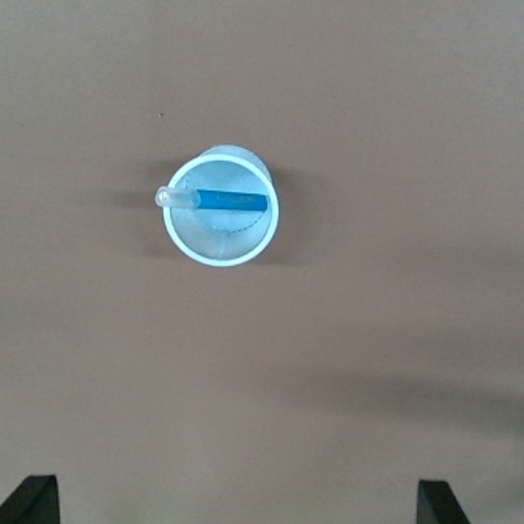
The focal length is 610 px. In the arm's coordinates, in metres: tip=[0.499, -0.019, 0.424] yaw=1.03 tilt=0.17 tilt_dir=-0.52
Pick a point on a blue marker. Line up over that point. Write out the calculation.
Blue marker: at (225, 200)
Spot straight below the gripper: (264, 224)
Error right in the image ≈ -0.034 m
Error up in the image ≈ 0.014 m
Image right, in the arm's axes = (cos(yaw), sin(yaw)) = (cos(1.03), sin(1.03)) = (0.515, 0.857)
Image up, in the arm's axes = (-sin(yaw), cos(yaw)) = (-0.857, 0.515)
Move = error right × image right + error up × image up = -0.034 × (0.515, 0.857) + 0.014 × (-0.857, 0.515) = (-0.030, -0.022) m
Target = tip + move = (0.499, -0.019) + (-0.030, -0.022) = (0.469, -0.041) m
Length of the move = √((-0.030)² + (-0.022)²) = 0.037 m
Lined up already (within 0.02 m)? 0.037 ≥ 0.02, so no
